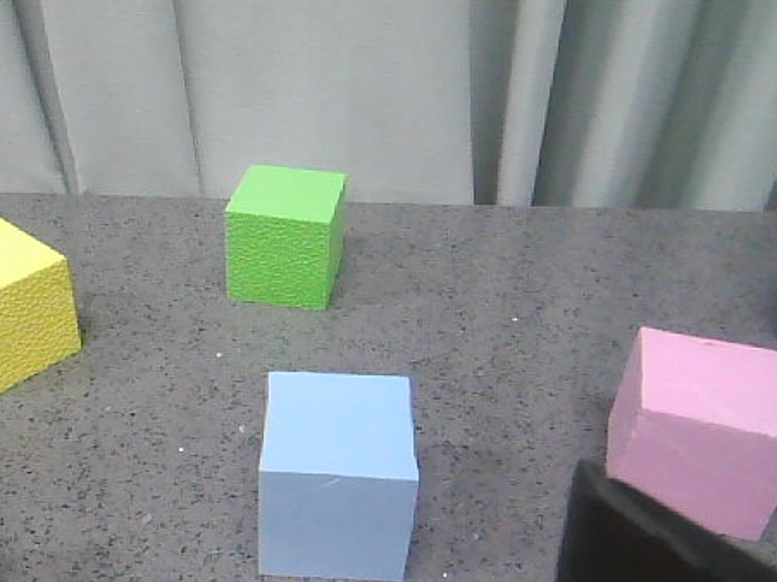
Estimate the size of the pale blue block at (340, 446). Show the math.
Actual span ~ 8.2 cm
Opposite edges: (333, 577), (344, 376)
Apparent span = sqrt((344 - 333)**2 + (577 - 376)**2) = 201 px
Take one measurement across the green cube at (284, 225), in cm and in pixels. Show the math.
Actual span ~ 8.0 cm
Opposite edges: (276, 303), (290, 170)
Apparent span = sqrt((290 - 276)**2 + (303 - 170)**2) = 134 px
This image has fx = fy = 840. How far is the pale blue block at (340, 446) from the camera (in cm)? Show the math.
Depth = focal length * actual span / apparent span = 840 * 8.2 / 201 = 34.3 cm
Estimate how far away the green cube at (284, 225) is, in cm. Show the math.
Depth = focal length * actual span / apparent span = 840 * 8.0 / 134 = 50.1 cm
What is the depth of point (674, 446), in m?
0.35
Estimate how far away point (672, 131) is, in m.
0.61
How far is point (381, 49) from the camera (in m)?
0.55
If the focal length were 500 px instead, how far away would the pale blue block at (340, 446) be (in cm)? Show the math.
Depth = focal length * actual span / apparent span = 500 * 8.2 / 201 = 20.4 cm
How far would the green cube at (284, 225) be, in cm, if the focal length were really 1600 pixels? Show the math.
Depth = focal length * actual span / apparent span = 1600 * 8.0 / 134 = 95.5 cm
